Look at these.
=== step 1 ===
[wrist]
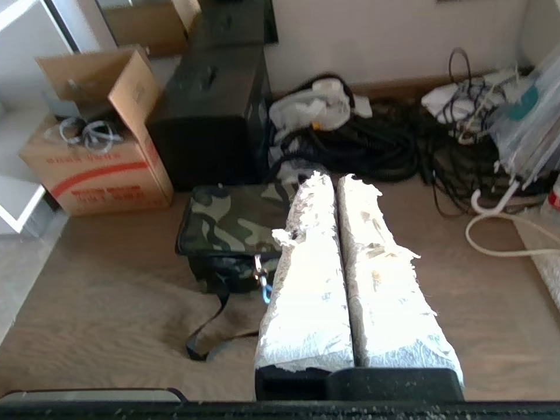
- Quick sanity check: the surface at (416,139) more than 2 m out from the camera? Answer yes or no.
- No.
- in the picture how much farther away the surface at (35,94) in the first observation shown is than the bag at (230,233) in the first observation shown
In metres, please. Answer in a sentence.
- Measured from the camera, the surface at (35,94) in the first observation shown sits behind the bag at (230,233) in the first observation shown by 0.54 m.
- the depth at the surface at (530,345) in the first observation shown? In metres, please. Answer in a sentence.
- The surface at (530,345) in the first observation shown has a depth from the camera of 0.68 m.
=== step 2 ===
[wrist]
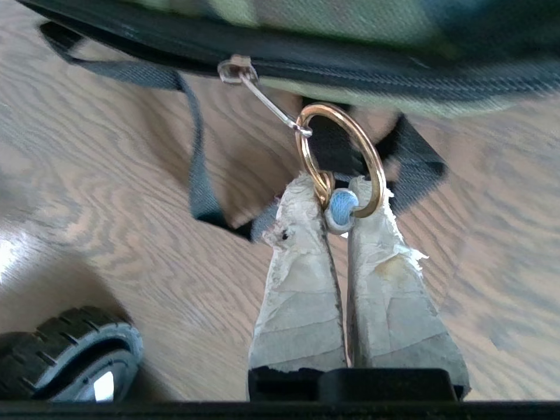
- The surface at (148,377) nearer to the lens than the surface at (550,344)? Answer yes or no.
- No.
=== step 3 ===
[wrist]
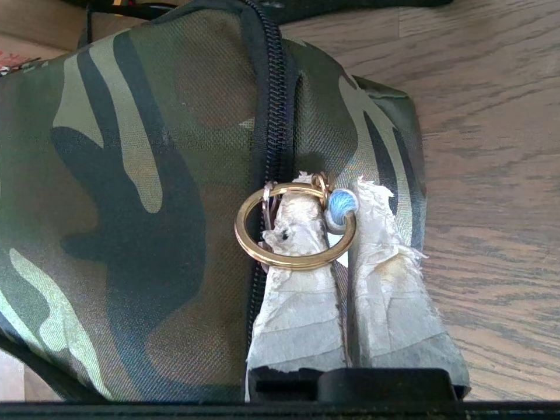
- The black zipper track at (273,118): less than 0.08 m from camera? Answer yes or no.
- No.
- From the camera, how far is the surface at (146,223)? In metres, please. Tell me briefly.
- The depth at the surface at (146,223) is 0.17 m.
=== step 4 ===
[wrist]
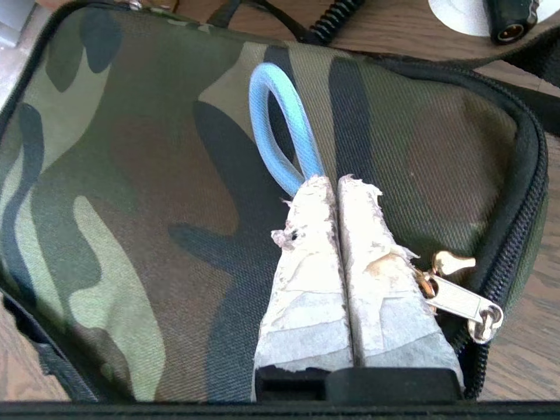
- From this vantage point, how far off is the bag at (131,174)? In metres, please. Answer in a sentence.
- From the viewpoint of this photo, the bag at (131,174) is 0.20 m away.
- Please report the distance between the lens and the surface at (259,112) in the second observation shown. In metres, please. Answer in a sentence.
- From the lens, the surface at (259,112) in the second observation shown is about 0.30 m away.
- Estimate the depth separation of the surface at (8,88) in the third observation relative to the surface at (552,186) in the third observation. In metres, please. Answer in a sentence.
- The distance from the camera to the surface at (8,88) in the third observation exceeds that to the surface at (552,186) in the third observation by 0.05 m.
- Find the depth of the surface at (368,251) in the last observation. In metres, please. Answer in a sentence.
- The estimated depth of the surface at (368,251) in the last observation from the camera is 0.09 m.
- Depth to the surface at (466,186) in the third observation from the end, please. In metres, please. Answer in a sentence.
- The camera sees the surface at (466,186) in the third observation from the end at a depth of 0.24 m.
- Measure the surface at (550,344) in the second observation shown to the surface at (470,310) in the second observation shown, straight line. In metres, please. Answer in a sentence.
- The surface at (550,344) in the second observation shown and the surface at (470,310) in the second observation shown are 0.05 m apart.
